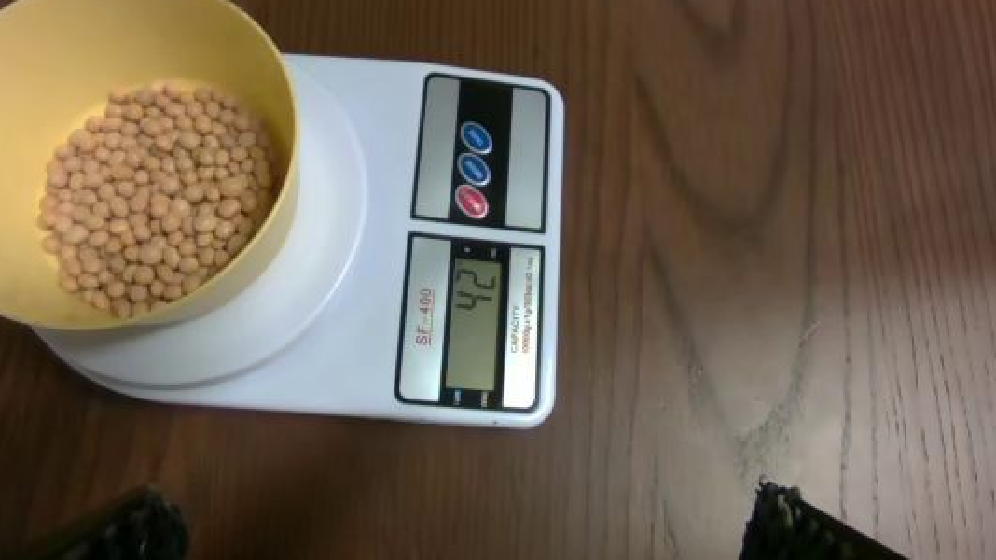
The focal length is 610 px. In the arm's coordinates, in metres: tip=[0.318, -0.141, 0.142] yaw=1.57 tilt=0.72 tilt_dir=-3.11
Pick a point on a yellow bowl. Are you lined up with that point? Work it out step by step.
Yellow bowl: pixel (36, 71)
Where the gripper would land, going straight down: (474, 496)
Offset right in the image ~ -0.152 m
Offset up in the image ~ 0.142 m
Image right, in the arm's axes = (cos(yaw), sin(yaw)) = (cos(1.57), sin(1.57)) = (0.001, 1.000)
Image up, in the arm's axes = (-sin(yaw), cos(yaw)) = (-1.000, 0.001)
Move = offset right * image right + offset up * image up = -0.152 * (0.001, 1.000) + 0.142 * (-1.000, 0.001) = (-0.142, -0.152) m
Goal = tip + move = (0.318, -0.141) + (-0.142, -0.152) = (0.176, -0.293) m
Length of the move = sqrt((-0.142)**2 + (-0.152)**2) = 0.208 m
Lined up (within 0.02 m)? 0.208 >= 0.02, so no
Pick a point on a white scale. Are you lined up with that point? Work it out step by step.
White scale: pixel (474, 258)
Where the gripper would land, going straight down: (474, 496)
Offset right in the image ~ 0.000 m
Offset up in the image ~ 0.093 m
Image right, in the arm's axes = (cos(yaw), sin(yaw)) = (cos(1.57), sin(1.57)) = (0.001, 1.000)
Image up, in the arm's axes = (-sin(yaw), cos(yaw)) = (-1.000, 0.001)
Move = offset right * image right + offset up * image up = 0.000 * (0.001, 1.000) + 0.093 * (-1.000, 0.001) = (-0.093, 0.000) m
Goal = tip + move = (0.318, -0.141) + (-0.093, 0.000) = (0.225, -0.141) m
Length of the move = sqrt((-0.093)**2 + 0.000**2) = 0.093 m
Lined up (within 0.02 m)? 0.093 >= 0.02, so no
